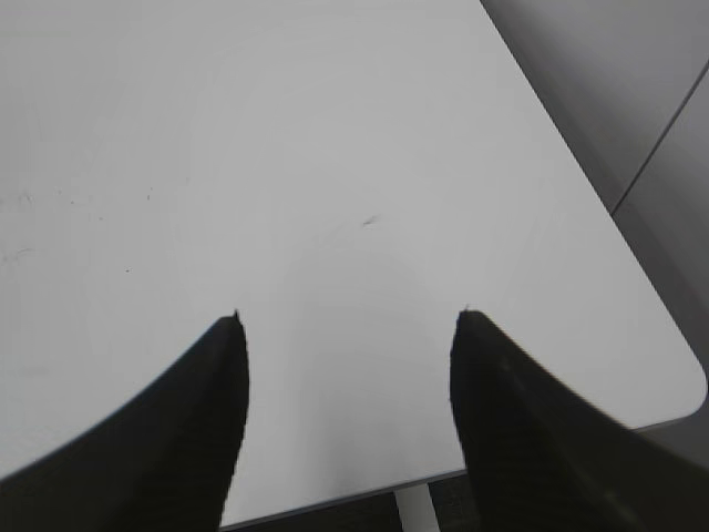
the spot at pixel (657, 95) camera range = 43cm.
the spot at pixel (398, 283) depth from viewpoint = 35cm.
the spot at pixel (100, 311) z distance from camera = 35cm.
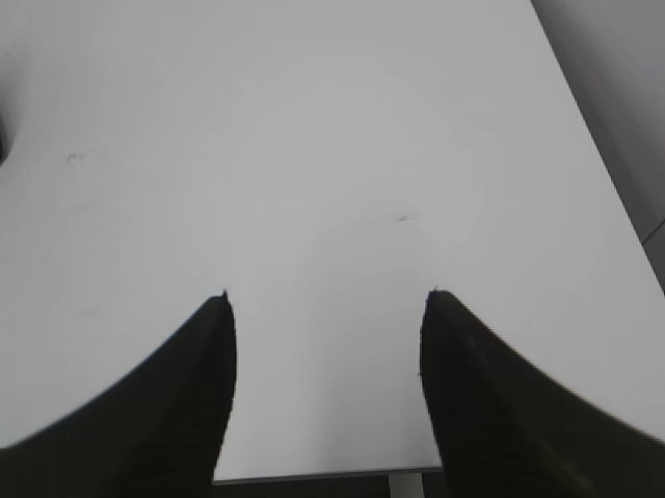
the spot at pixel (555, 169) camera range = 40cm.
the spot at pixel (425, 451) depth from viewpoint = 29cm.
the spot at pixel (329, 151) z distance from camera = 42cm.
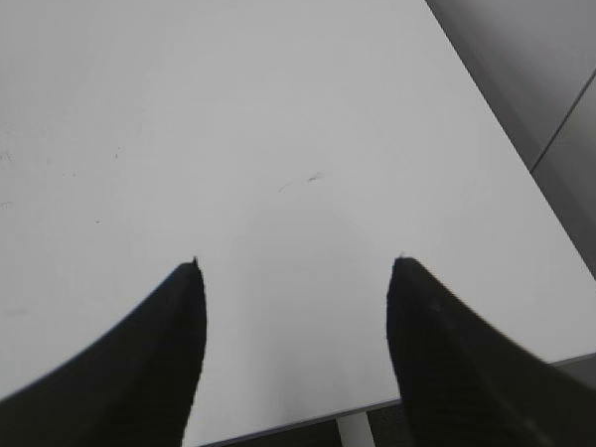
the spot at pixel (78, 339) camera range = 32cm.
the spot at pixel (274, 172) depth from viewpoint = 38cm.
the spot at pixel (195, 434) z distance from camera = 29cm.
